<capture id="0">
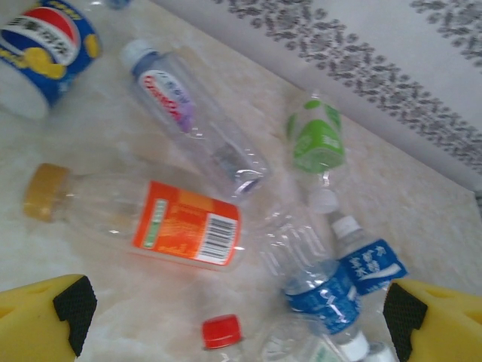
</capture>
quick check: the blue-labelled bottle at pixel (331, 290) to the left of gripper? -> No
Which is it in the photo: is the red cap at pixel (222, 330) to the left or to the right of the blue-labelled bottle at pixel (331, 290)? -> Left
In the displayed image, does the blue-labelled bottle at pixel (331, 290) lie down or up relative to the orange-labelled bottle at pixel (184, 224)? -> Down
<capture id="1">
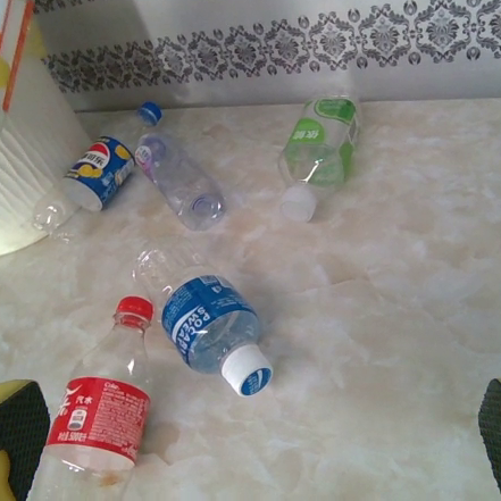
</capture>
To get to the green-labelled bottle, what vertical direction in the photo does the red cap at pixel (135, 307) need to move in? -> Up
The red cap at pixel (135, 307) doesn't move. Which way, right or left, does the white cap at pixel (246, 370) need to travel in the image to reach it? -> Left
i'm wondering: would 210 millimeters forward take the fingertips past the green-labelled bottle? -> No
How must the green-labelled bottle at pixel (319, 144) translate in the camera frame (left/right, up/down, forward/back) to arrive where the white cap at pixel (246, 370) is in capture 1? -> Left by 64 millimeters, down by 174 millimeters and back by 120 millimeters
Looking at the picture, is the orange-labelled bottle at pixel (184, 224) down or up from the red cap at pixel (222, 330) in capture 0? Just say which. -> Up
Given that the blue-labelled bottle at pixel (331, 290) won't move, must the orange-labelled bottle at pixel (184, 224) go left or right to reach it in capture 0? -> Right
